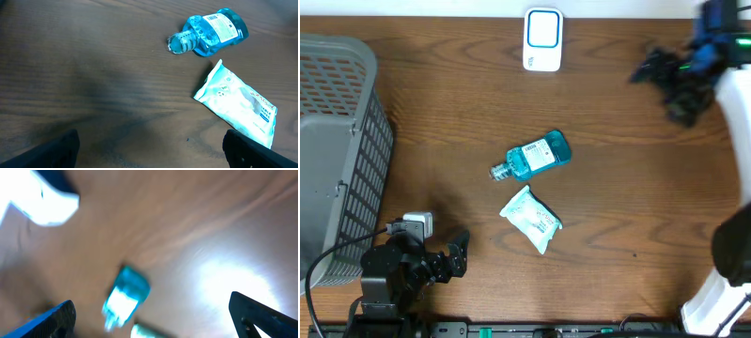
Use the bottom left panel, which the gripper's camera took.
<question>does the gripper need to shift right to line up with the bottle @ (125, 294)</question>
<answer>no</answer>
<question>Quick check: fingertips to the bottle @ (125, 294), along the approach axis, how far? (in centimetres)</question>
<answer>~17.5 cm</answer>
